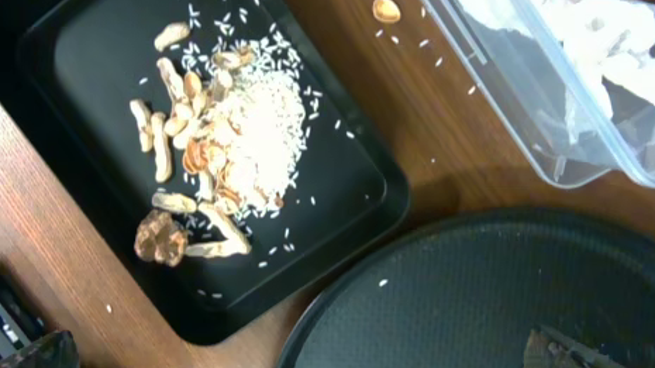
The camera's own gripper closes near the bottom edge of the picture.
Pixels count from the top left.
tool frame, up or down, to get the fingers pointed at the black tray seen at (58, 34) Up
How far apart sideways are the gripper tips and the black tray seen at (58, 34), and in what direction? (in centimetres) Left: 17.8 cm
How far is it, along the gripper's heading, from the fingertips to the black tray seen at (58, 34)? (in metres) ~0.272 m
